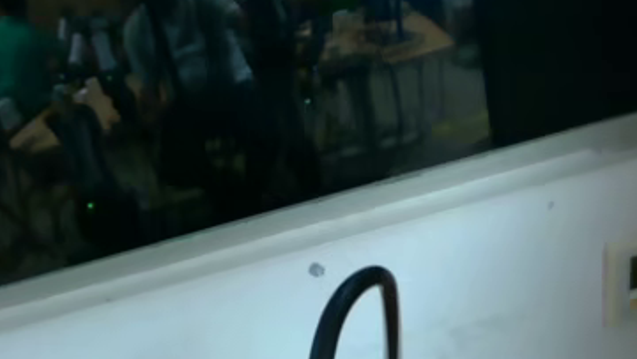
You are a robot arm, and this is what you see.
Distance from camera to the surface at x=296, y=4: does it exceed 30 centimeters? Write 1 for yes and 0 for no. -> 1
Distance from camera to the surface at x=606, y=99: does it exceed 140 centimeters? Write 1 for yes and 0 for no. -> 0
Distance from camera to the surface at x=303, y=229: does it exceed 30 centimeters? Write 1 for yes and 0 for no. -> 1
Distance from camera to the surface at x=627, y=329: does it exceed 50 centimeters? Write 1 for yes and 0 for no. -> 1
